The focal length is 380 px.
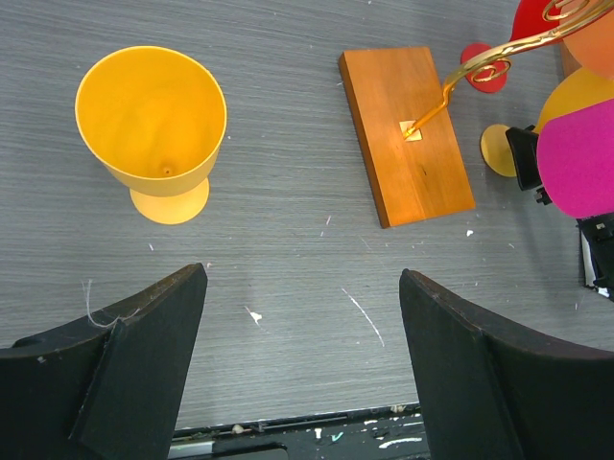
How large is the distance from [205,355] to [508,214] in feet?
1.336

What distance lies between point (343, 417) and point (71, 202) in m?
0.339

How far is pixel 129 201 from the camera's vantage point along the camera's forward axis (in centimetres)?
36.0

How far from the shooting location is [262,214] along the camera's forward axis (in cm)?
39.5

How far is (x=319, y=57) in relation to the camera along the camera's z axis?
446 millimetres

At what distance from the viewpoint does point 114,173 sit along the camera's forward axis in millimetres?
221

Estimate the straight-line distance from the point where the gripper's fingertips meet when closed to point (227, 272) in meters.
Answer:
0.240

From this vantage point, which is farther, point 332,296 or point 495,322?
point 332,296

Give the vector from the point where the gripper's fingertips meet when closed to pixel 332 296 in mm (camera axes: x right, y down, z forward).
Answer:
(29, 52, 252)

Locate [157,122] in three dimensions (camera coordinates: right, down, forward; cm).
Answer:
(-11.6, -8.6, 29.2)

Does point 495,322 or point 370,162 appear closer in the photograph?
point 495,322

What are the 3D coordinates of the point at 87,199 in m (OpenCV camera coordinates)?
(-0.206, -0.030, 0.350)

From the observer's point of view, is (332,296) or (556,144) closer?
(556,144)

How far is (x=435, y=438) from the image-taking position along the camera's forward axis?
0.356 ft

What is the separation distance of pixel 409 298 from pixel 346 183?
30.4 cm

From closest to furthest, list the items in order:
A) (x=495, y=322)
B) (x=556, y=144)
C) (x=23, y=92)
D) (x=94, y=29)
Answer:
1. (x=495, y=322)
2. (x=556, y=144)
3. (x=23, y=92)
4. (x=94, y=29)

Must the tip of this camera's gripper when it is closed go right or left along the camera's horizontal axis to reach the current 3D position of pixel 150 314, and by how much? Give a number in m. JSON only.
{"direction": "left", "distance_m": 0.038}

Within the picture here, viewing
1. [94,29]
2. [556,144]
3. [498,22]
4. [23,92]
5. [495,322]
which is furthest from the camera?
[498,22]

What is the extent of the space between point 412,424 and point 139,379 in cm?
38.7

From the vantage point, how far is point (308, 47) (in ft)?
1.456

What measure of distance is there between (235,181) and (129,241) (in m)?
0.118

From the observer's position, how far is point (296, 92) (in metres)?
0.429

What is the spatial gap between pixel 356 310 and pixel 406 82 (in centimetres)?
27.5

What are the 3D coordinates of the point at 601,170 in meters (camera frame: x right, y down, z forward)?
(0.199, -0.042, 0.251)

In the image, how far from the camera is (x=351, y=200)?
426mm

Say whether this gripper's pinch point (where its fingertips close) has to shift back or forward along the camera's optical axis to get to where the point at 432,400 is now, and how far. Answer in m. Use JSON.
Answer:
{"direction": "back", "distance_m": 0.038}

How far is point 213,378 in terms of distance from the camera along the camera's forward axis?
0.355 metres
